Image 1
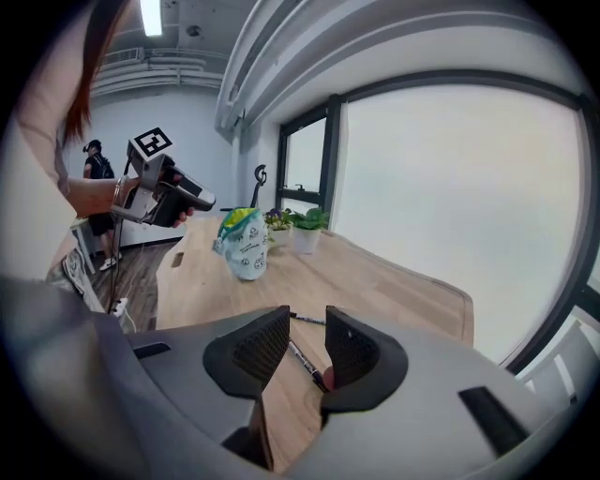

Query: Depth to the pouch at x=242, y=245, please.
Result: 29.2cm
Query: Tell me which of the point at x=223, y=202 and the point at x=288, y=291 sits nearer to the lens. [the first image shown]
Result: The point at x=288, y=291
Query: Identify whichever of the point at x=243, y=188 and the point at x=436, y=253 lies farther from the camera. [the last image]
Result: The point at x=243, y=188
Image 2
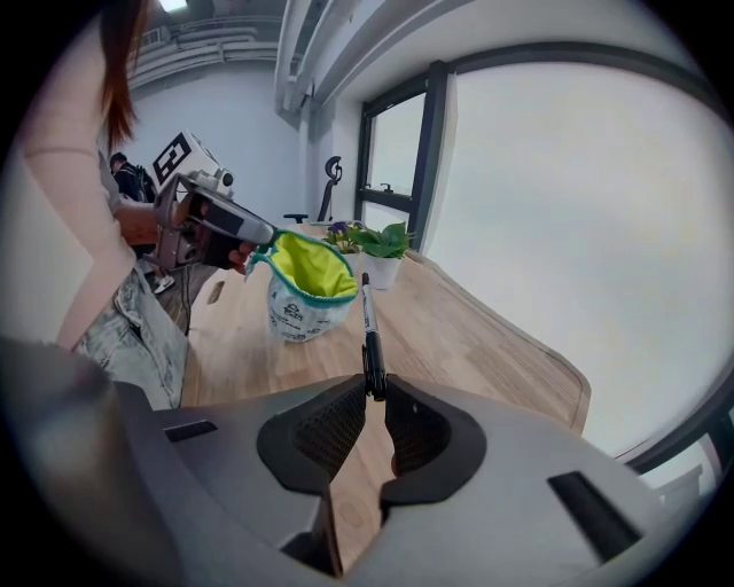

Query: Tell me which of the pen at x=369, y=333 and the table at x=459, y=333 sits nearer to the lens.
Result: The pen
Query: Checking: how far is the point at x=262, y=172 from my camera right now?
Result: 179.7cm
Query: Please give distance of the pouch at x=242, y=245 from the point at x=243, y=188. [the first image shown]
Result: 233.4cm
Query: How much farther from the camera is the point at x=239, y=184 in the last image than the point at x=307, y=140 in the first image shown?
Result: 38.9cm
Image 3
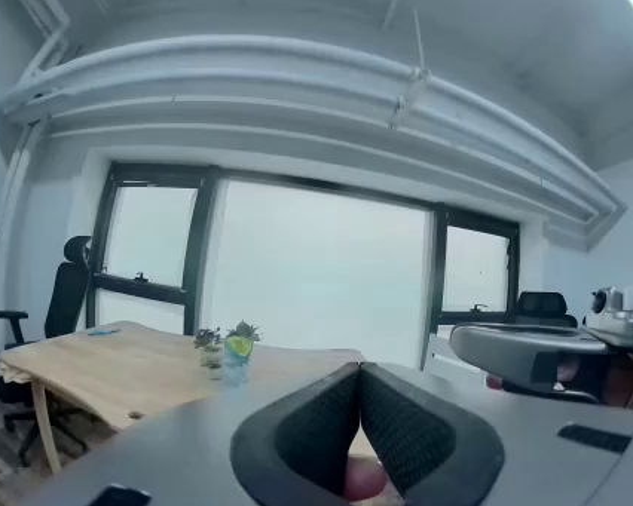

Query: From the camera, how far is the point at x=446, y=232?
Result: 153.1cm
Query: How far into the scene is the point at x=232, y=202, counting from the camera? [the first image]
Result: 226.4cm
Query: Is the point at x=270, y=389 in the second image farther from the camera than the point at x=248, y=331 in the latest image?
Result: No
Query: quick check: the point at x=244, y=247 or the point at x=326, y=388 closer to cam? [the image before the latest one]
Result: The point at x=326, y=388
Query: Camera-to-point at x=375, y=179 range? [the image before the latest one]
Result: 148.3cm
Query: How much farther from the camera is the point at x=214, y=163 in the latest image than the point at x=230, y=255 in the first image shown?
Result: 116.5cm
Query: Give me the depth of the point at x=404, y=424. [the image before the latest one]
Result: 8.1cm
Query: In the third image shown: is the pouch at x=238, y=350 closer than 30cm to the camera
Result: No
